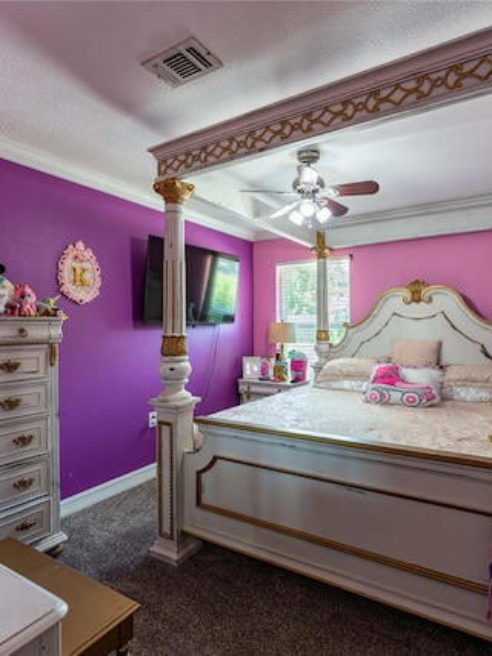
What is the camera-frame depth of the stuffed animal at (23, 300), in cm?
224.8
